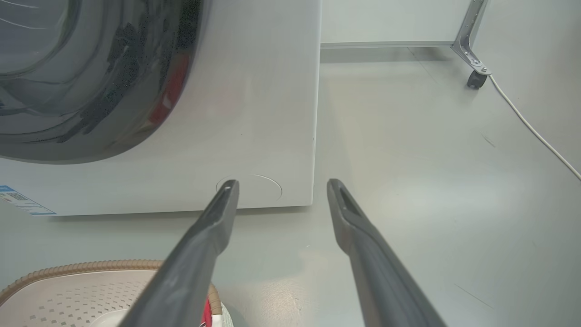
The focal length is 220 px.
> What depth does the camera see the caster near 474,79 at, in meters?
0.705 meters
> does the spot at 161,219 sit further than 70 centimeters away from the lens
no
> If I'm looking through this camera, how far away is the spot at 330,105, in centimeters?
73.3 centimeters
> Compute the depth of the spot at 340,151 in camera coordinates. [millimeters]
596 millimeters
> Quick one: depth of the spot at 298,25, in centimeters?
20.5 centimeters
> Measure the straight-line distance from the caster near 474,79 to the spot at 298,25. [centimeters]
79.6 centimeters
